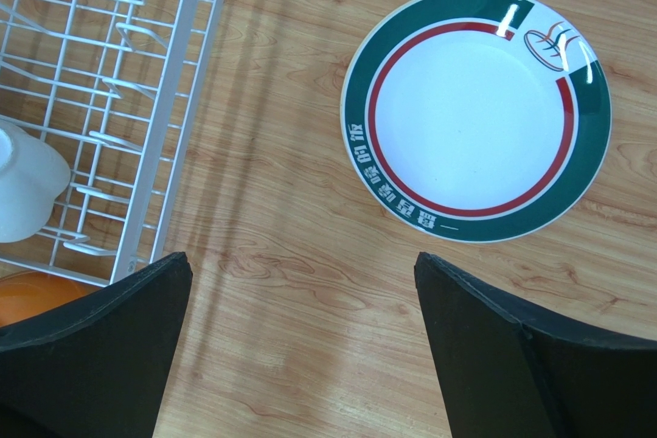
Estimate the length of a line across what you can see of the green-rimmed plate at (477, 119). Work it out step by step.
Real size ≈ 20.2 cm
Opposite edges: (341, 121), (611, 121)
Size in pixels = 611 − 341 = 270 px
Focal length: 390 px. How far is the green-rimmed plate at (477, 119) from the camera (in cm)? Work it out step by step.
Distance = focal length × real size / size in pixels = 390 × 20.2 / 270 = 29.2 cm
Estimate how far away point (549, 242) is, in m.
0.323
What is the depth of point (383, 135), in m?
0.319
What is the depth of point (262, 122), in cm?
34.5
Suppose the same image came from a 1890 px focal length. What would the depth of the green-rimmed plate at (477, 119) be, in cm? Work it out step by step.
Distance = focal length × real size / size in pixels = 1890 × 20.2 / 270 = 141.4 cm
